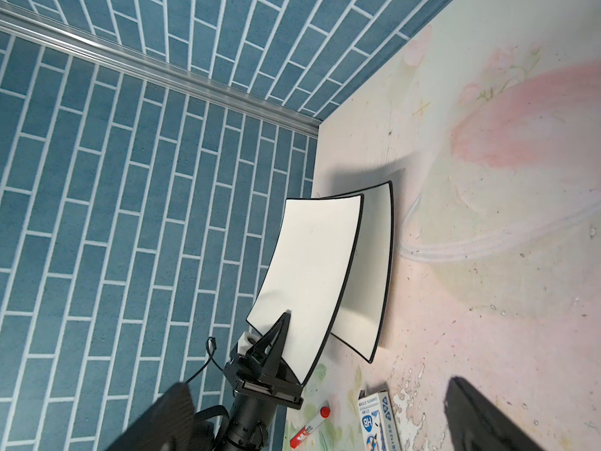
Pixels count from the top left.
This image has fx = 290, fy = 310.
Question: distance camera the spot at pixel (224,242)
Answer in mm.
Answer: 641

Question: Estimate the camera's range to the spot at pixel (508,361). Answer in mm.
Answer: 226

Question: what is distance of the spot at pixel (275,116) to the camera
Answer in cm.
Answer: 69.9

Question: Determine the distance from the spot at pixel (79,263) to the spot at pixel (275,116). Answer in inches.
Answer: 19.2

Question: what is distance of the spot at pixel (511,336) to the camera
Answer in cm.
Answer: 22.7

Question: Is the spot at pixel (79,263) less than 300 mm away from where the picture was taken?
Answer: No

